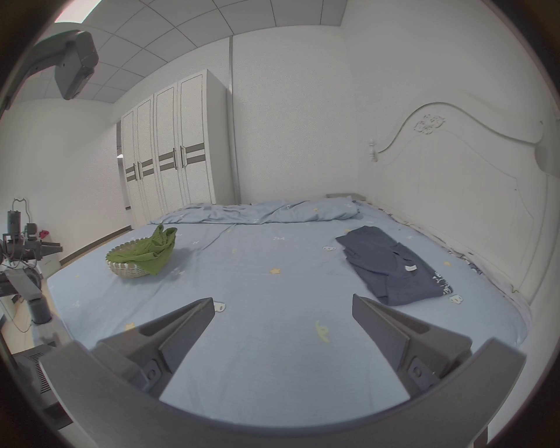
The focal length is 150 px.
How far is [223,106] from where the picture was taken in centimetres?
149.5

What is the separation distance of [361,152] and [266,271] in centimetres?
167.5

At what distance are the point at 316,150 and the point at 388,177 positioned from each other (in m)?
0.992

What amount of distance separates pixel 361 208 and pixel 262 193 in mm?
1262

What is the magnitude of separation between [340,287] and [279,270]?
7.22 inches

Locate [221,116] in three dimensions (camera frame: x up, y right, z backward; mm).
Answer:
(1271, -681, -1480)

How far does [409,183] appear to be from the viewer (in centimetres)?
69.6

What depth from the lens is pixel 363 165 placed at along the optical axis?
1.427 meters

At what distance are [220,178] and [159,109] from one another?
1.196 m

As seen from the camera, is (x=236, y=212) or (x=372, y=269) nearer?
(x=372, y=269)

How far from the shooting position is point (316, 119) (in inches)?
61.03

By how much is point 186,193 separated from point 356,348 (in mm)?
1859

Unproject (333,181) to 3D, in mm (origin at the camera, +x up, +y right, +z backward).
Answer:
(533, 669, -1760)

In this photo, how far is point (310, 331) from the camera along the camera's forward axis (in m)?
0.250

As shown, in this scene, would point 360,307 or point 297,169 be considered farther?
point 297,169

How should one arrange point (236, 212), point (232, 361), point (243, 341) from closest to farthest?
point (232, 361) < point (243, 341) < point (236, 212)

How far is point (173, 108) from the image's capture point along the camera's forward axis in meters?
1.205

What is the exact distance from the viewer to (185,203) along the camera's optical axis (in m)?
1.564

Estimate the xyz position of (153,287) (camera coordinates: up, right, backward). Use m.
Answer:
(-0.192, -0.385, -0.361)

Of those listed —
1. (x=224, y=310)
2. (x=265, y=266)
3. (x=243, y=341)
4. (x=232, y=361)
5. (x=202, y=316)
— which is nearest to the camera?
(x=202, y=316)

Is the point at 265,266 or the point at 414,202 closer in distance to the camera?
the point at 265,266

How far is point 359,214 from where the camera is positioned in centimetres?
86.7

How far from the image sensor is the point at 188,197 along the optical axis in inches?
60.38
